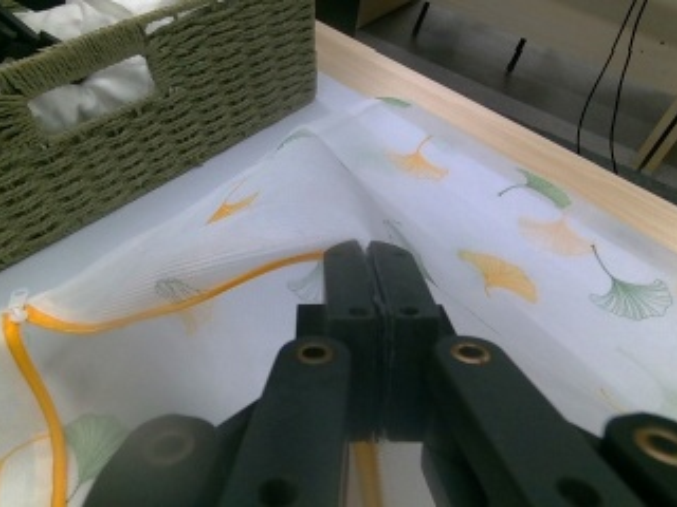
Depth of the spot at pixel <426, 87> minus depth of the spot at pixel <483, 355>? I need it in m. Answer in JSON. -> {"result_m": 0.412}
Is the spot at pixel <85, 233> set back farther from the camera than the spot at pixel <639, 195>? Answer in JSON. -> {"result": false}
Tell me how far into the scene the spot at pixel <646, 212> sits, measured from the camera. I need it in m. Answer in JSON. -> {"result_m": 0.374}
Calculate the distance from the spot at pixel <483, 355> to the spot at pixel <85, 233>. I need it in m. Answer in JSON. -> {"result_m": 0.330}
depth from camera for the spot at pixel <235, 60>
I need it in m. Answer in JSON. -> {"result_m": 0.347}
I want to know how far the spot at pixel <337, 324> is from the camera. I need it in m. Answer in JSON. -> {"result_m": 0.079}
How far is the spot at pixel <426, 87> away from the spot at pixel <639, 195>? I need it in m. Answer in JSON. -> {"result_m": 0.223}
